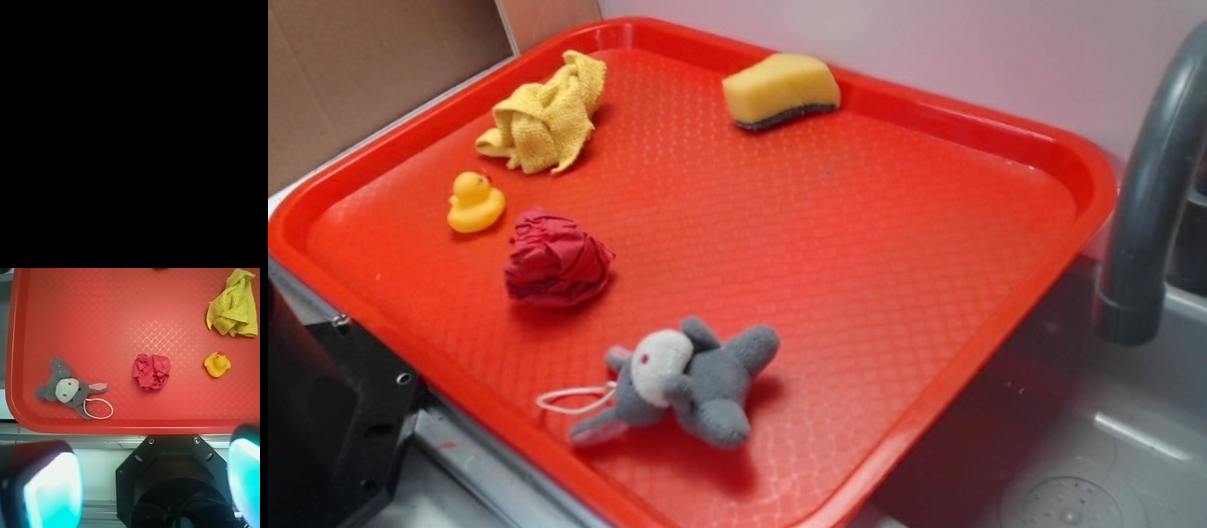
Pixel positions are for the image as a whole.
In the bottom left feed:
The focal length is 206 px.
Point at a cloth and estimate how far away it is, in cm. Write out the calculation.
Position in the image: (233, 306)
Opposite edges: (232, 273), (232, 335)
Apparent size = 335 - 273 = 62 px
Real size ≈ 8.4 cm
Depth = focal length · real size / apparent size = 206 · 8.4 / 62 = 27.9 cm
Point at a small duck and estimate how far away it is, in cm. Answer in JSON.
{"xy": [216, 364], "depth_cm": 27.2}
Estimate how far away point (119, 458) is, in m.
0.28
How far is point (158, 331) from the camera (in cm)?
29.0
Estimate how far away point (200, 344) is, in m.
0.29
